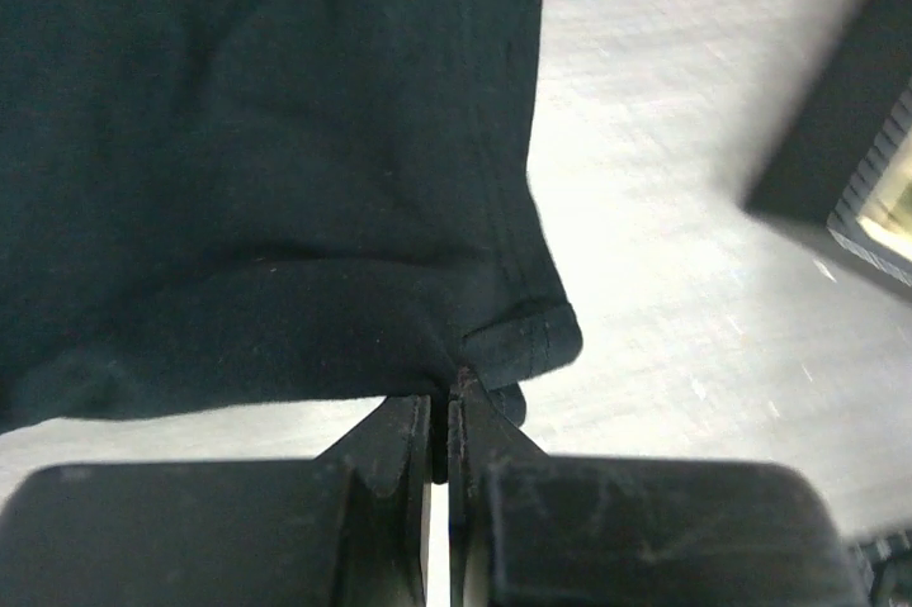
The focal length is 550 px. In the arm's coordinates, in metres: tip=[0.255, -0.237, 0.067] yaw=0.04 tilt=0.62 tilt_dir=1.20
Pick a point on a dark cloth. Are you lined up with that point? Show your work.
Dark cloth: pixel (223, 221)
Where the gripper would land, going straight down: (412, 333)
Offset right in the picture ≈ -0.055 m
Offset up in the picture ≈ 0.036 m
Picture right, in the arm's axes = (cos(yaw), sin(yaw)) = (cos(0.04), sin(0.04)) = (0.999, 0.040)
Picture up, in the arm's axes = (-sin(yaw), cos(yaw)) = (-0.040, 0.999)
Move = offset right · picture right + offset up · picture up = -0.055 · (0.999, 0.040) + 0.036 · (-0.040, 0.999) = (-0.056, 0.034) m
Goal = tip + move = (0.255, -0.237) + (-0.056, 0.034) = (0.199, -0.203) m
Length of the move = √((-0.056)² + 0.034²) = 0.066 m
Lined up (within 0.02 m)? 0.066 ≥ 0.02, so no
